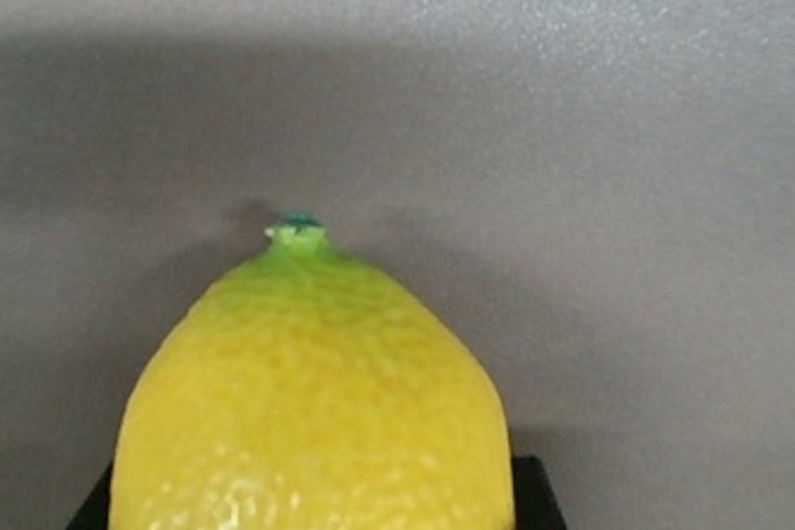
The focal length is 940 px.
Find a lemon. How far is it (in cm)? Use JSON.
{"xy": [311, 483], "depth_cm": 11.0}
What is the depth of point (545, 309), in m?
0.16
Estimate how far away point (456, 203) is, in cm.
15.4
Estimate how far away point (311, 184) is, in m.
0.15
